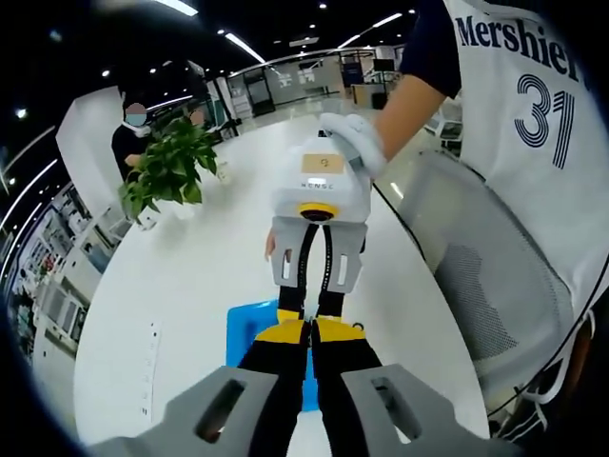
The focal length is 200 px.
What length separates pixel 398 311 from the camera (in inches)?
10.76

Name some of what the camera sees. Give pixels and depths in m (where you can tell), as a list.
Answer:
- container [243, 328]: 0.291 m
- mesh chair [475, 277]

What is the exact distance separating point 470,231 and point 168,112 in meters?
6.30

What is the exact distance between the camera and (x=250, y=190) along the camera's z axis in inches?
26.50

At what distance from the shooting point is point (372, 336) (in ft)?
0.84

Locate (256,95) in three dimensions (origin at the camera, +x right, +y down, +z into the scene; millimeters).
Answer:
(-1595, -4150, 5072)

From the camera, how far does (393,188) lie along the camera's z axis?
6.201 ft

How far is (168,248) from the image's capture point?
54.0 centimetres

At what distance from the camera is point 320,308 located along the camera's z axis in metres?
0.17

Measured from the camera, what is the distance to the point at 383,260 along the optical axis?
0.35 metres

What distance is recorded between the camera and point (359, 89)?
3992mm

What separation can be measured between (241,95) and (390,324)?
6.77m

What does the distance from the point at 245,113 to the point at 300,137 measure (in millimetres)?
5776

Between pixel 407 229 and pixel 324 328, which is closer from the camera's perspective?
pixel 324 328

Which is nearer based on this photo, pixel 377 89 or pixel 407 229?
pixel 407 229

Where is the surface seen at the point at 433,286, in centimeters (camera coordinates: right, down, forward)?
(21.3, 9.5, 28.5)

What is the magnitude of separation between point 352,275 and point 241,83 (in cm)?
674.8

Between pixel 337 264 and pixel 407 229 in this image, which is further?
pixel 407 229
